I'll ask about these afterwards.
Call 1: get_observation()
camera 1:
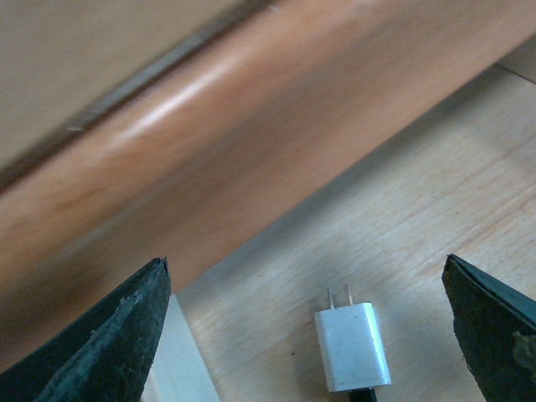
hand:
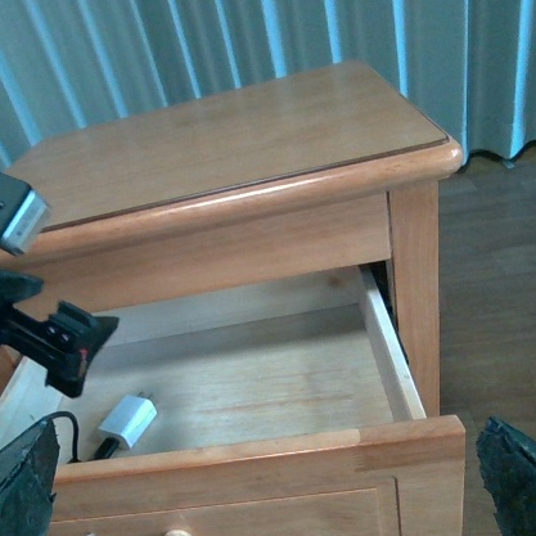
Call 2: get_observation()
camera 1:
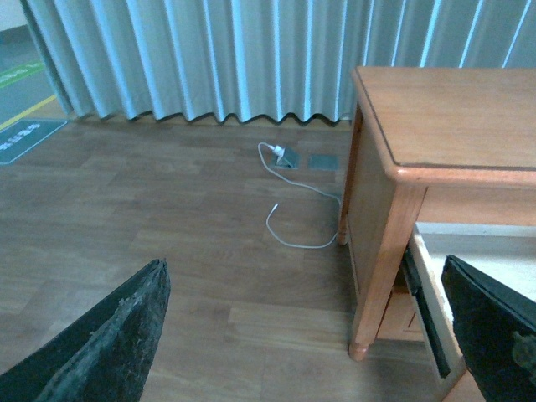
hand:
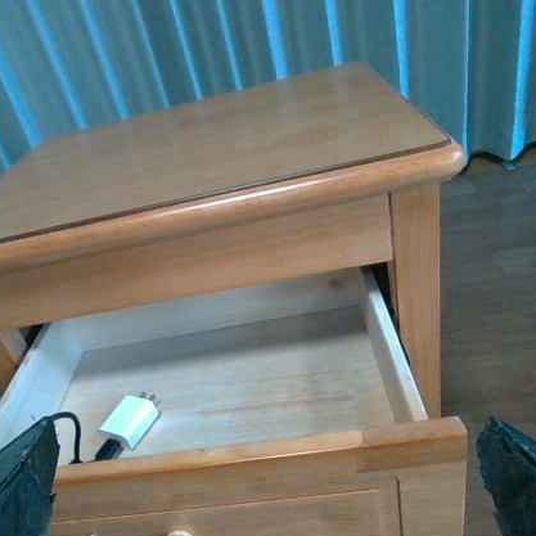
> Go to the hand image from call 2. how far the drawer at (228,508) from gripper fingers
24 cm
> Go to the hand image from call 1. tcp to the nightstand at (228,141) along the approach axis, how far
44 cm
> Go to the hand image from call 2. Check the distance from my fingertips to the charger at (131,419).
39 cm
